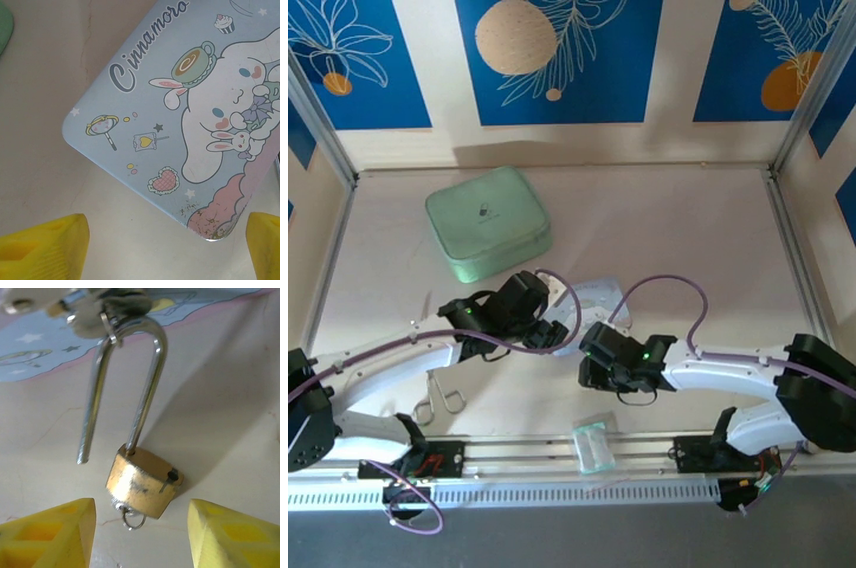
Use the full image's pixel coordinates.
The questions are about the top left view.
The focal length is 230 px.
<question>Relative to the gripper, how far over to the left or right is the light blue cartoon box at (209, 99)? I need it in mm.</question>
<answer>29 millimetres right</answer>
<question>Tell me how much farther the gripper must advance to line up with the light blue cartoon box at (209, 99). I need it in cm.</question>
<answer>8.2 centimetres</answer>
